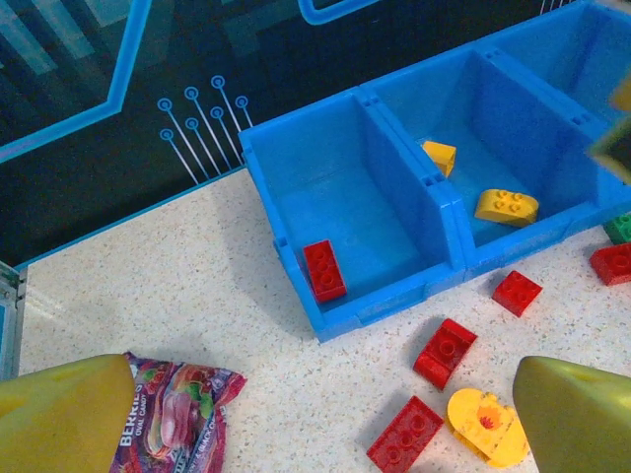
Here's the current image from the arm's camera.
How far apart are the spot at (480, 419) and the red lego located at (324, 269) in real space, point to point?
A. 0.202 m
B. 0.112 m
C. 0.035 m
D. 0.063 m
A
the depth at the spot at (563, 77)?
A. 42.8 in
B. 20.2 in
B
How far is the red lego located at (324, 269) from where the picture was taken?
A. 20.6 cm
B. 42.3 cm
B
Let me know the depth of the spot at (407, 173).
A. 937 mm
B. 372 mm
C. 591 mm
B
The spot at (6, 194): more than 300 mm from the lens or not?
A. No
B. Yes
B
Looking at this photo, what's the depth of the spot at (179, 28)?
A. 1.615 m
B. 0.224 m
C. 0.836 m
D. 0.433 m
D
